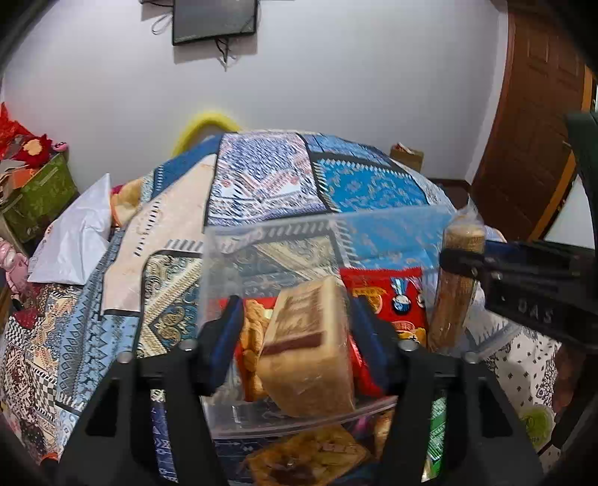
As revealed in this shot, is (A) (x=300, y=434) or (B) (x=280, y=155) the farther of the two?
(B) (x=280, y=155)

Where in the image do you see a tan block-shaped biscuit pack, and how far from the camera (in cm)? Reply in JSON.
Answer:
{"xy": [310, 348], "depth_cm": 8.9}

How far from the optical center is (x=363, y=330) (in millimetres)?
89

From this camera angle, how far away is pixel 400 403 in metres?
0.05

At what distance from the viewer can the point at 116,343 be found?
0.571 ft

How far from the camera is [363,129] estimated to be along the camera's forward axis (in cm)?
125.0

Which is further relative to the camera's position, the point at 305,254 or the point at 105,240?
the point at 105,240

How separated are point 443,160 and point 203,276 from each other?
78.25 inches

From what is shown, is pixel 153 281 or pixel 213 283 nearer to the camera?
pixel 213 283

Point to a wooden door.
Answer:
(531, 112)

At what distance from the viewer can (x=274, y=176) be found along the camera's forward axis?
0.36 meters

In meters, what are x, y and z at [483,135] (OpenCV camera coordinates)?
(1.599, -0.924, 1.352)

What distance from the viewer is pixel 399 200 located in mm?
371

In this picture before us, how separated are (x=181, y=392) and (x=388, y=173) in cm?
46.3

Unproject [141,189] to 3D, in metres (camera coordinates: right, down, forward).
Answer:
(-0.401, -0.133, 0.474)

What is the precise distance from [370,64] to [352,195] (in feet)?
3.70

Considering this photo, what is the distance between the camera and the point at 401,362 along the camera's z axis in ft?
0.22

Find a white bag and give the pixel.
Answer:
[75,232]

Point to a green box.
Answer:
[41, 194]

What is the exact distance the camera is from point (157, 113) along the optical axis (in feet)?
2.92

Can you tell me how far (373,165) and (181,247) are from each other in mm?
377

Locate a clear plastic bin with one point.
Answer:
[321, 239]
